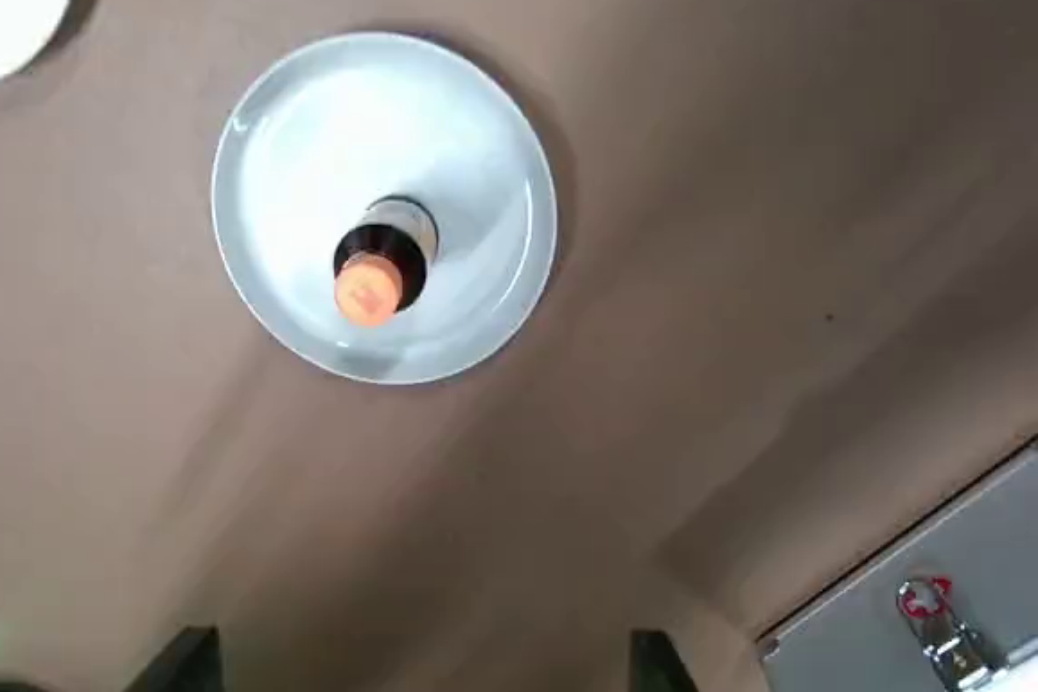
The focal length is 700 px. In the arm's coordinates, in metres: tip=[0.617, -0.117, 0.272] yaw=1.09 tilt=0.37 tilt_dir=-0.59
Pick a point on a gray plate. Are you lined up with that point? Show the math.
Gray plate: at (464, 171)
Where the gripper would land: (479, 274)
Error right in the image ≈ -0.008 m
Error up in the image ≈ 0.056 m
Image right, in the arm's axes = (cos(yaw), sin(yaw)) = (cos(1.09), sin(1.09)) = (0.462, 0.887)
Image up, in the arm's axes = (-sin(yaw), cos(yaw)) = (-0.887, 0.462)
Move = error right × image right + error up × image up = -0.008 × (0.462, 0.887) + 0.056 × (-0.887, 0.462) = (-0.053, 0.019) m
Target = tip + move = (0.617, -0.117) + (-0.053, 0.019) = (0.564, -0.098) m
Length of the move = √((-0.053)² + 0.019²) = 0.056 m
Lined up (within 0.02 m)? 0.056 ≥ 0.02, so no
